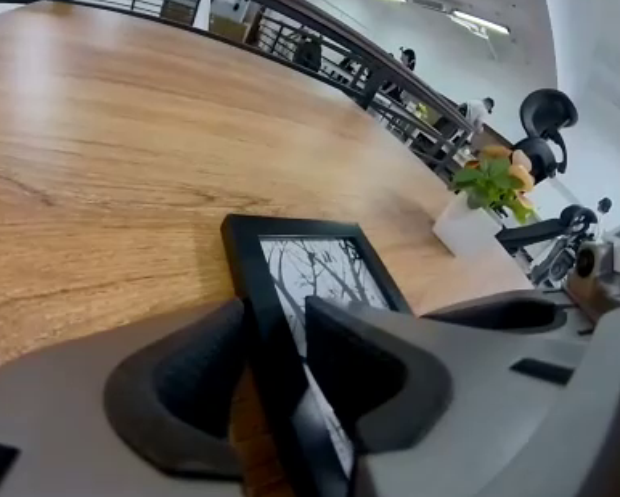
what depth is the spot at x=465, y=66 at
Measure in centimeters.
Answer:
Approximately 362.4 centimeters.
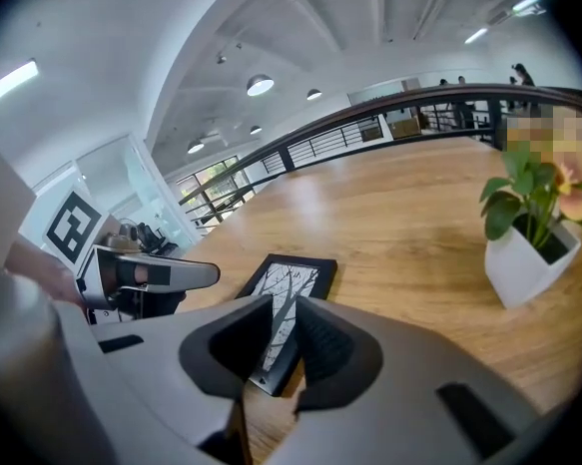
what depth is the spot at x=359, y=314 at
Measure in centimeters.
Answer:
Approximately 7.7 centimeters.
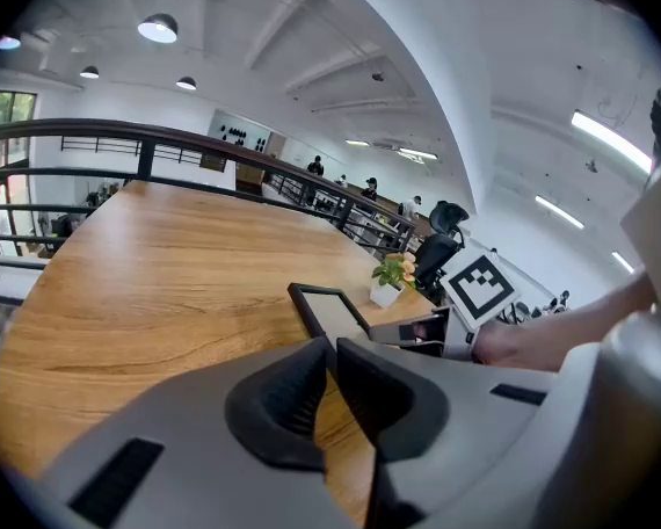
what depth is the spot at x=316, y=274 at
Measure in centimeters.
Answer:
Approximately 45.1 centimeters.
